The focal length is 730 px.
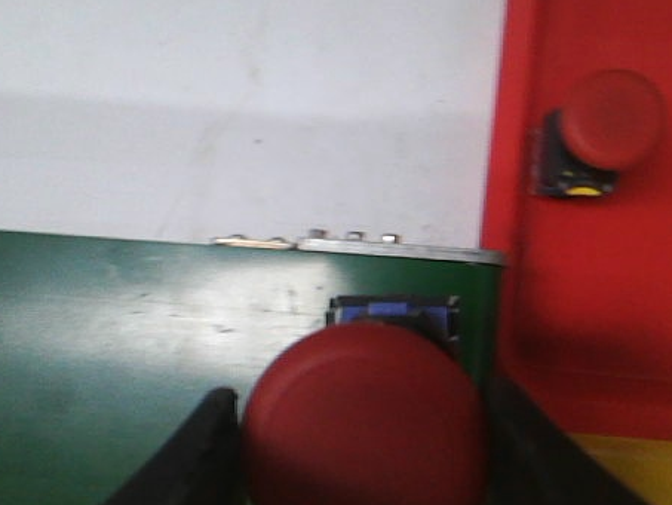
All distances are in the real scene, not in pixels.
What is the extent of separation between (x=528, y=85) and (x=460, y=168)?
0.160 ft

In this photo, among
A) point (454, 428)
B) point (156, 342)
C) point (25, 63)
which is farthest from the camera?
point (25, 63)

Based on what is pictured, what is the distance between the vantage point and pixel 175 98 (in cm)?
35.7

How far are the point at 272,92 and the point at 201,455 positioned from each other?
0.930ft

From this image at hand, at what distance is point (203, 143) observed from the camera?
0.35 m

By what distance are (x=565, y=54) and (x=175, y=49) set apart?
189 mm

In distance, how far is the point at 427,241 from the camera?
1.113 feet

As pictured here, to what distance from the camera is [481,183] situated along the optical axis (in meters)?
0.34

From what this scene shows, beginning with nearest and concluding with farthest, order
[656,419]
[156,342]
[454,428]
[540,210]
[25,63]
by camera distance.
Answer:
[454,428] → [156,342] → [656,419] → [540,210] → [25,63]

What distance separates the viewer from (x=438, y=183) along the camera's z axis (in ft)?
1.13

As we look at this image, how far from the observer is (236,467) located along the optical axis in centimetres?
10.2

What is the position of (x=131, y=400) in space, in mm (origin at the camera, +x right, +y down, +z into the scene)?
(-74, 53, 269)

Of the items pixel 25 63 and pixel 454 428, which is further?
pixel 25 63

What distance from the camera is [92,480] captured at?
26.6 cm

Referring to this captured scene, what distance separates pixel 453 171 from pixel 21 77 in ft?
0.71

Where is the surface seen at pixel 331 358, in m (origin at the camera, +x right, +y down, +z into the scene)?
(-0.001, 0.014, 0.100)

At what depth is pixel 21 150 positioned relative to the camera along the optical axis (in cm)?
35.7

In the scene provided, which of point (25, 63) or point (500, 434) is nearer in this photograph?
point (500, 434)

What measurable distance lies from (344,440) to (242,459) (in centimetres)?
1.6

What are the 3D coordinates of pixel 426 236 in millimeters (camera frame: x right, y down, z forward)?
(42, -7, 340)

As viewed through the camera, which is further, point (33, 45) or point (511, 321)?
point (33, 45)

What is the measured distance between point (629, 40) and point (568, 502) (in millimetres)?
315

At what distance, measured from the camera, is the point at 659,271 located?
32.8 cm
